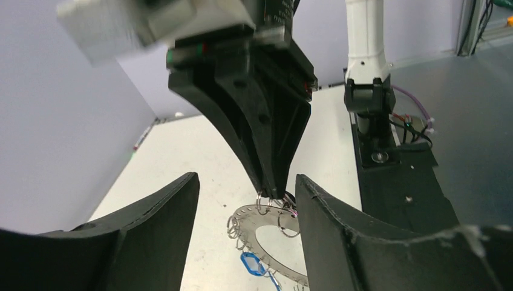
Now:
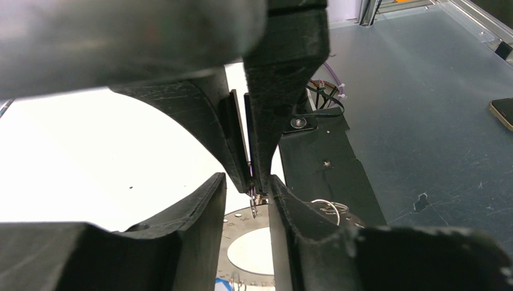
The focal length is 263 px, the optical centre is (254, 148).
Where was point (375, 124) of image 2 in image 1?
[471, 161]
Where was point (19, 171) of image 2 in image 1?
[148, 184]
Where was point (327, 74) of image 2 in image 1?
[415, 108]
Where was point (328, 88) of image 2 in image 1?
[417, 123]
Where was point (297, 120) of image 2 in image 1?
[379, 154]
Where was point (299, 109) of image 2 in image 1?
[381, 143]
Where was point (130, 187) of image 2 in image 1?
[225, 205]
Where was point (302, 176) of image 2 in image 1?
[381, 210]
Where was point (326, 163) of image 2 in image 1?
[408, 199]
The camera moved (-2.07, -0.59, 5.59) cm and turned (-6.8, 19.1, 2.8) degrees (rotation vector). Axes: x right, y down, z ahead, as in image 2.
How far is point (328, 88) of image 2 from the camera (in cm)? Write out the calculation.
In image 1: (417, 123)
Lens distortion: small
Without the rotation = (417, 123) rotated by (6.8, -19.1, -2.8) degrees = (313, 91)
Disparity in x = 313 − 328 = -15 px
Pixels from centre = 313 − 254 = 59 px
Depth = (focal length × move right − pixels from centre × move ahead) ÷ disparity = (263 × (-2.07) − 59 × 5.59) ÷ (-15) = (-544.41 − 329.81) ÷ (-15) = -874.22 ÷ (-15) = 58.3 cm
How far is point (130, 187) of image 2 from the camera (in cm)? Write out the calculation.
In image 1: (225, 205)
Lens distortion: small
Without the rotation = (225, 205) rotated by (6.8, -19.1, -2.8) degrees = (133, 180)
Disparity in y = 180 − 187 = -7 px, too small to triangulate
Depth by eye ≈ 48.6 cm
